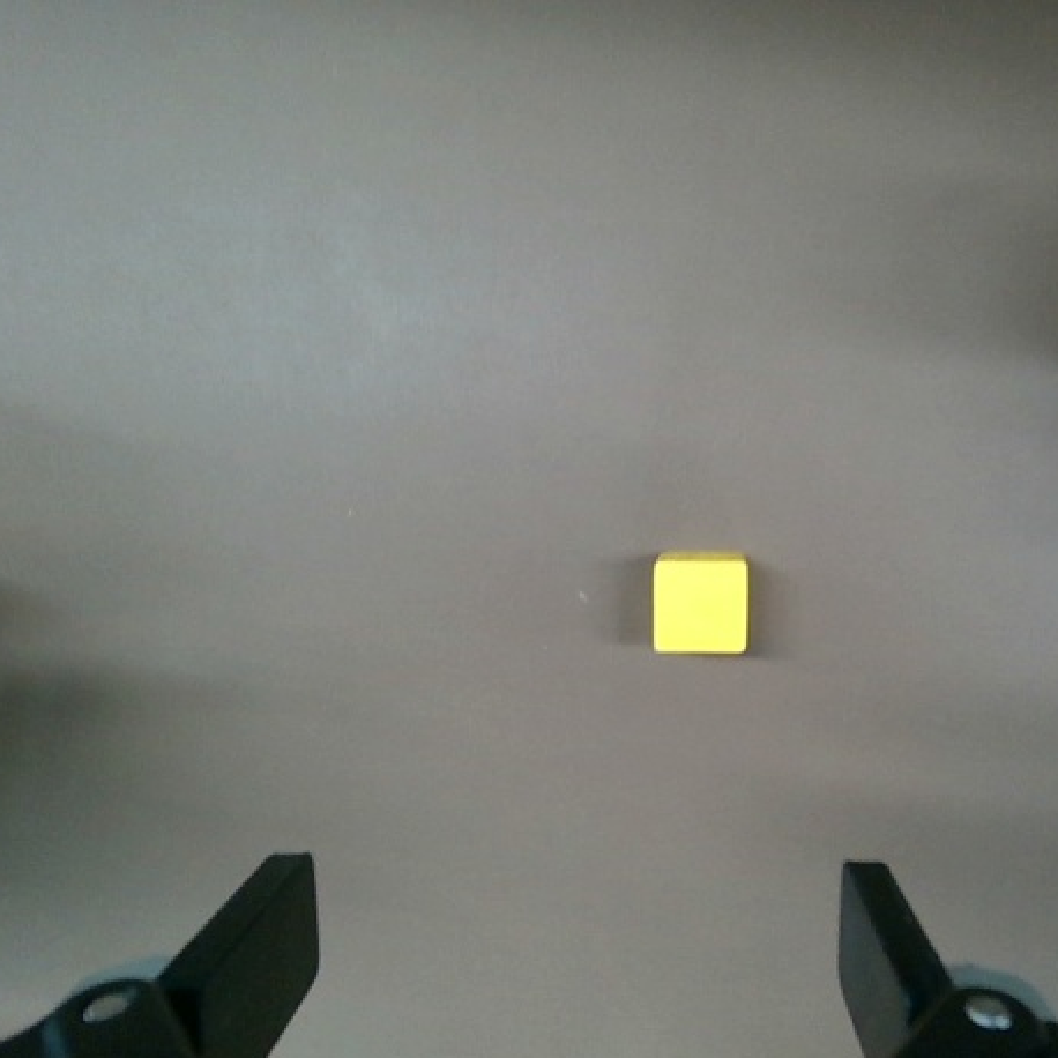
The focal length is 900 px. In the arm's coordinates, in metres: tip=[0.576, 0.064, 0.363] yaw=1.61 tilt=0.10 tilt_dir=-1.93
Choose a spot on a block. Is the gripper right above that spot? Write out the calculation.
Block: pixel (698, 606)
Where the gripper would land: (673, 622)
Offset right in the picture: about 0.013 m
Offset up in the picture: about 0.008 m
Picture right, in the arm's axes = (cos(yaw), sin(yaw)) = (cos(1.61), sin(1.61)) = (-0.039, 0.999)
Picture up, in the arm's axes = (-sin(yaw), cos(yaw)) = (-0.999, -0.039)
Move = offset right * picture right + offset up * picture up = 0.013 * (-0.039, 0.999) + 0.008 * (-0.999, -0.039) = (-0.008, 0.013) m
Target = tip + move = (0.576, 0.064) + (-0.008, 0.013) = (0.568, 0.077) m
Length of the move = sqrt((-0.008)^2 + 0.013^2) = 0.015 m
Lined up (within 0.02 m)? 0.015 < 0.02, so yes
